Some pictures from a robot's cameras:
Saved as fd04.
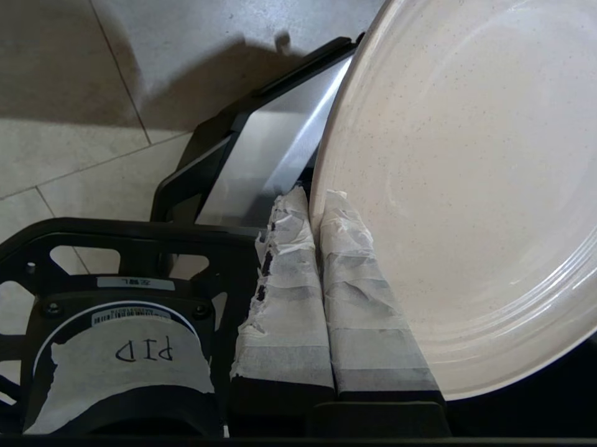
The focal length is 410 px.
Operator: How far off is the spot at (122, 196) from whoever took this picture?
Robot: ~65.7 cm
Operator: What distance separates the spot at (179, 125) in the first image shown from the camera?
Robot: ~64.0 cm
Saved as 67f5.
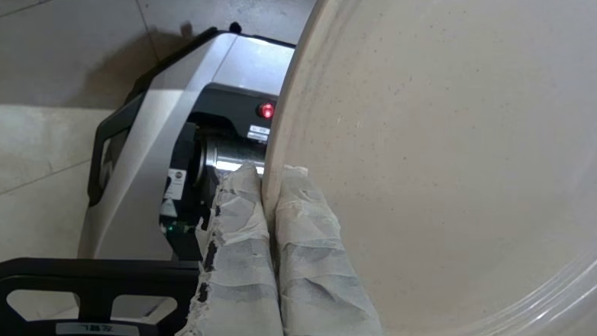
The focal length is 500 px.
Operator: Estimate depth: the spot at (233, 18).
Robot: ~110.9 cm
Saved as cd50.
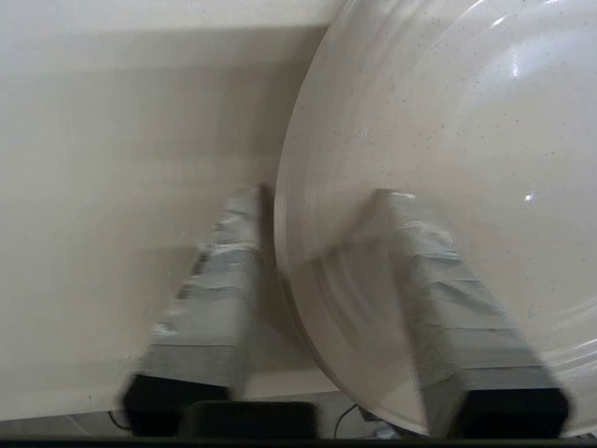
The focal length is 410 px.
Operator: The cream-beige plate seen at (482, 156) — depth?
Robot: ~15.9 cm
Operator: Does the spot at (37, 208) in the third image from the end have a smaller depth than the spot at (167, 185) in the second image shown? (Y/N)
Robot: Y
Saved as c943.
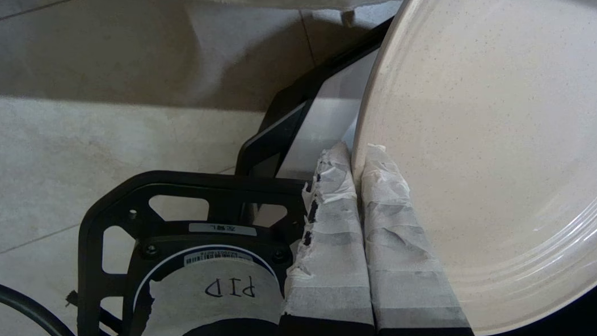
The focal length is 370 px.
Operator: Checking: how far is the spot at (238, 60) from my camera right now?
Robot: ~64.0 cm
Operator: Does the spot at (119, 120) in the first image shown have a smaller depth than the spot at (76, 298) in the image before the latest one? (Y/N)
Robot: N
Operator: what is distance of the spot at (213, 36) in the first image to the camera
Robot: ~59.9 cm
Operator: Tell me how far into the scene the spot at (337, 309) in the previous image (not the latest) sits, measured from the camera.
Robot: ~15.6 cm
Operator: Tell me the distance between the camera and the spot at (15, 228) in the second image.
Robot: ~104.7 cm
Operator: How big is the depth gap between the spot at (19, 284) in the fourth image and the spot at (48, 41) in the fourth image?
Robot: ~14.4 cm
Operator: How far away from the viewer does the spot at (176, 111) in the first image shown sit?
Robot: ~62.6 cm
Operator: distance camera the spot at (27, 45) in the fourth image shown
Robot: ~57.2 cm
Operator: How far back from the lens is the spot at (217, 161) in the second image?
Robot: ~96.2 cm
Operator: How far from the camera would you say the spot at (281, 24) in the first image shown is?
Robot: ~62.8 cm
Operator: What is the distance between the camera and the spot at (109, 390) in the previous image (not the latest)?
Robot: ~16.7 cm
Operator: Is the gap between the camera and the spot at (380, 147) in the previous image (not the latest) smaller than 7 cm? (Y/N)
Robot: N
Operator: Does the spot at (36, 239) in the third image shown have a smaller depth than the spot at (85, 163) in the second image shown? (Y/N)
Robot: Y
